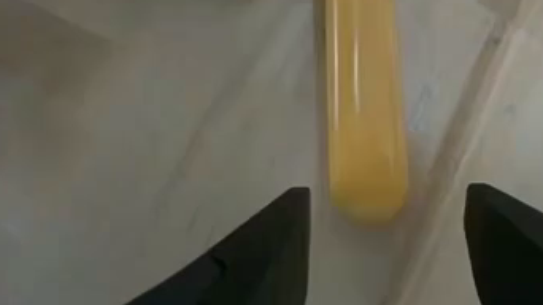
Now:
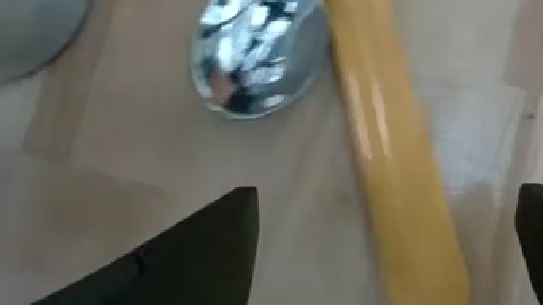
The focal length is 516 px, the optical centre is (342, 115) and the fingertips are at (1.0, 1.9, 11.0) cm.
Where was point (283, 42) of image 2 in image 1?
out of view
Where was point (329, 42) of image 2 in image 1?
out of view
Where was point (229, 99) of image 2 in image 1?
out of view
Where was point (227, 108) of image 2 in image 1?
out of view
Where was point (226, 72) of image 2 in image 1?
out of view
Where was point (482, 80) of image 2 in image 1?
out of view
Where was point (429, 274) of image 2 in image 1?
[372, 176]
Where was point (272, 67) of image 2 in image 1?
out of view
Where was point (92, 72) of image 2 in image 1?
out of view
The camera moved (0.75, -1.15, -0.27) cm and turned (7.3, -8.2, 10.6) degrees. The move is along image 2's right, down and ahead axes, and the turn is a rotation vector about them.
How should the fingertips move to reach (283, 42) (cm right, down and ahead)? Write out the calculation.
Same point in image 1: out of view, so can't triangulate
Depth by eye ≈ 11.4 cm
Right of the camera = (x - centre x) · depth / focal length = (283 - 342) · 11.4 / 516 = -1.3 cm
Down from the camera = (y - centre y) · depth / focal length = (42 - 115) · 11.4 / 516 = -1.6 cm
From the fingertips = (right, down, depth) - fingertips = (-1.3, -1.6, 11.4) - (1.0, 1.9, 11.0) = (-2.3, -3.5, 0.4) cm
If I closed now, would that point be between the fingertips? no
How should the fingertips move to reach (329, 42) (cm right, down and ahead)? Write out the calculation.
Same point in image 1: out of view, so can't triangulate
Depth by eye ≈ 12.1 cm
Right of the camera = (x - centre x) · depth / focal length = (329 - 342) · 12.1 / 516 = -0.3 cm
Down from the camera = (y - centre y) · depth / focal length = (42 - 115) · 12.1 / 516 = -1.7 cm
From the fingertips = (right, down, depth) - fingertips = (-0.3, -1.7, 12.1) - (1.0, 1.9, 11.0) = (-1.3, -3.6, 1.1) cm
If I closed now, would that point be between the fingertips? no
